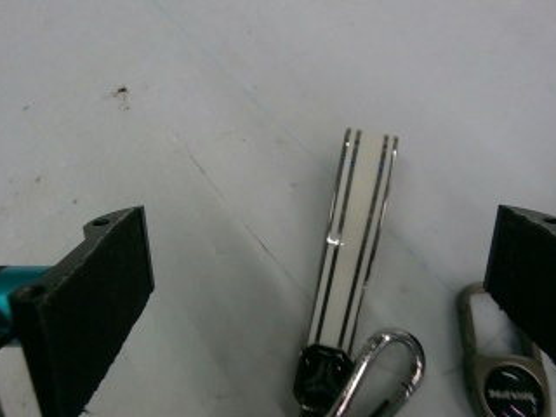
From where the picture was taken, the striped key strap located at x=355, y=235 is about thirteen centimetres away.
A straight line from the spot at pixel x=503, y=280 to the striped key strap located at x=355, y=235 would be five centimetres long.
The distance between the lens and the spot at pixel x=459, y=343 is twelve centimetres.
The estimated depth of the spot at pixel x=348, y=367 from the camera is twelve centimetres.
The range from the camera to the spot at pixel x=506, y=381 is eleven centimetres.
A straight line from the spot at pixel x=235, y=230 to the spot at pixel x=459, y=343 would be eight centimetres long.
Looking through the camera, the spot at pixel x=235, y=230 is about fourteen centimetres away.
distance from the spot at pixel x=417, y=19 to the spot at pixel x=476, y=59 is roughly three centimetres
